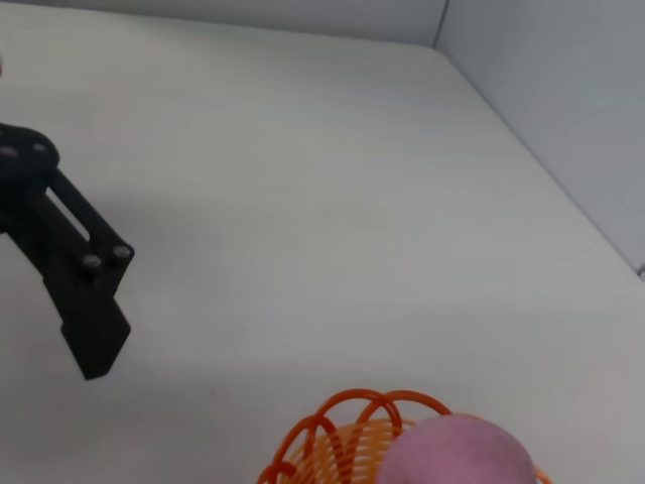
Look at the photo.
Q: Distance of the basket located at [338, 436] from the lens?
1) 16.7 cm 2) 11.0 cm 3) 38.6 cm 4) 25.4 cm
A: 4
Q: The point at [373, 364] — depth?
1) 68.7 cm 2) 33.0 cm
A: 2
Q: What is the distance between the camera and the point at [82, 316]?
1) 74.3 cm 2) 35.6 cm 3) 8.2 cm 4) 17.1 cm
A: 4
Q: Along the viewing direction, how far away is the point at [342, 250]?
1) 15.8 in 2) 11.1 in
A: 1
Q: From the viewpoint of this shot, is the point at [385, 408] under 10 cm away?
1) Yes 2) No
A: 2
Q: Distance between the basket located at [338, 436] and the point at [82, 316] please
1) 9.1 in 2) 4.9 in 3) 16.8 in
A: 2
